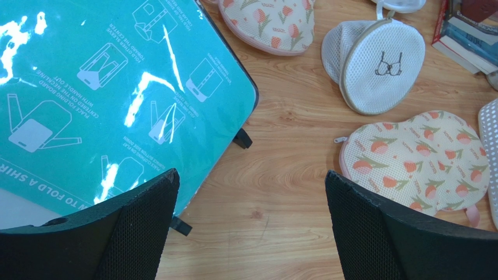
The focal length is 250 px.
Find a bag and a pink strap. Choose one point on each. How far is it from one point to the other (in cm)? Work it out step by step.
Bag: pixel (372, 61), depth ≈ 41.3 cm
Pink strap: pixel (472, 214), depth ≈ 46.1 cm
Difference in the image plane ≈ 33.8 cm
Depth difference = 46.1 - 41.3 = 4.8 cm
Straight-line distance = √(difference in the image plane² + depth difference²) = √(33.8² + 4.8²) = 34.1 cm
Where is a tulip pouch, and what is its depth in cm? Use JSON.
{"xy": [415, 160], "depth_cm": 39.8}
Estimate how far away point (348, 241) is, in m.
0.111
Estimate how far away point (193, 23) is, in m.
0.283
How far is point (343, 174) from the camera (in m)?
0.398
